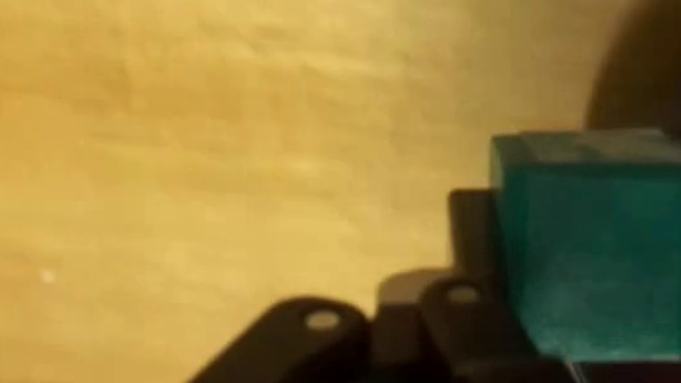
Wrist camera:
i need the depth for the dark blue-green block near (615, 272)
In meters, please.
0.143 m
How far back from the lens is point (447, 279) (meters)?
0.128 m
Please compare point (109, 230) and point (516, 302) and say which is nearer to the camera.
Point (516, 302)
